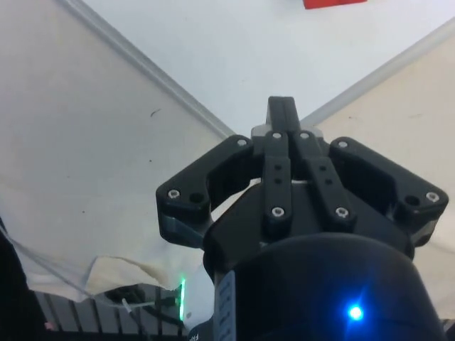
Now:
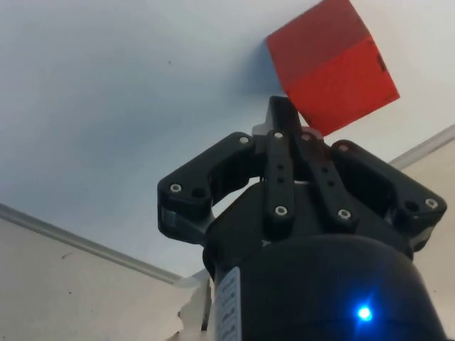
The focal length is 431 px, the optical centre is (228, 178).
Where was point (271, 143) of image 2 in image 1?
moved
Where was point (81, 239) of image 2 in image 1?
[172, 86]
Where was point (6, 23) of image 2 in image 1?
out of view
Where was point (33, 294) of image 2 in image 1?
[118, 158]
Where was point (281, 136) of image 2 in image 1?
moved
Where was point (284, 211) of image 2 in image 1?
moved
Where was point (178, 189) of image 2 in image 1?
moved
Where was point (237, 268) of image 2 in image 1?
moved
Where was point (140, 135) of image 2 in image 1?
out of view
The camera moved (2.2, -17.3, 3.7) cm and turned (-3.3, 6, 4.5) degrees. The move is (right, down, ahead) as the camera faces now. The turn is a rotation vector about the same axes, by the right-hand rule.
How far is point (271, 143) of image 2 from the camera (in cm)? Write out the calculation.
Same point in image 1: it moved, so can't triangulate
Depth ≈ 17.5 cm
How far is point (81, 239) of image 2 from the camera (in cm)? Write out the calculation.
Same point in image 1: (172, 86)
Lens distortion: small
Corrected for the turn = (172, 86) rotated by (3.3, -6, -4.5) degrees = (116, 64)
Shift in y = 64 - 239 = -175 px
Pixels from centre = 64 - 178 = -114 px
Depth = (focal length · move down - pixels from centre · move ahead) / shift = (431 · (-17.3) - (-114) · 3.7) / (-175) = (-7456.3 - (-421.8)) / (-175) = -7034.5 / (-175) = 40.2 cm
